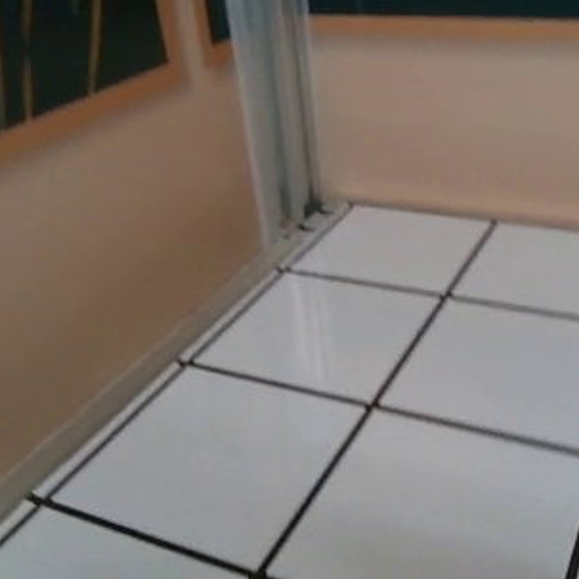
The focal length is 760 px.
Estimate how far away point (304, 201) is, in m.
0.571
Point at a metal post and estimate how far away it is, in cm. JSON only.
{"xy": [264, 67], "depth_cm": 51.2}
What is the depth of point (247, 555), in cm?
27.1
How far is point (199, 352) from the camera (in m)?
0.382
